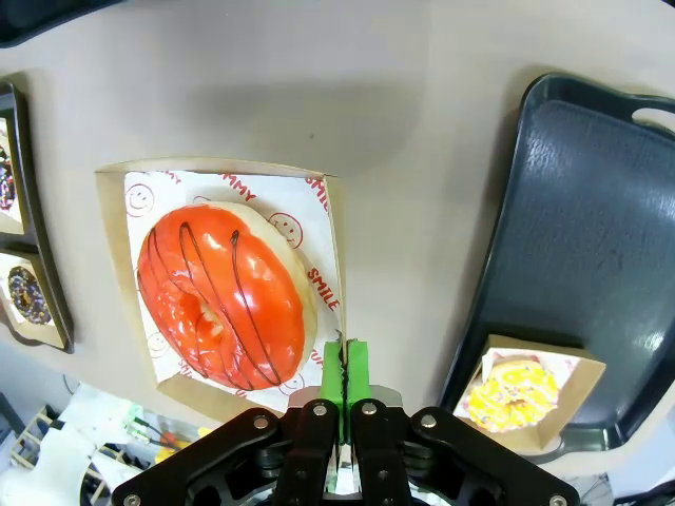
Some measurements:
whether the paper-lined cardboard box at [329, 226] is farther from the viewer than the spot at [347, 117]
No.
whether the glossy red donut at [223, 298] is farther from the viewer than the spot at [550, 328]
No.
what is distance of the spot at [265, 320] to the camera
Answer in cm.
13.3 cm.
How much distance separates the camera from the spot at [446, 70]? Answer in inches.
9.4 in.
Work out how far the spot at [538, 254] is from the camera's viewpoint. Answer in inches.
11.5 in.
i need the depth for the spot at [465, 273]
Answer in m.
0.315 m.
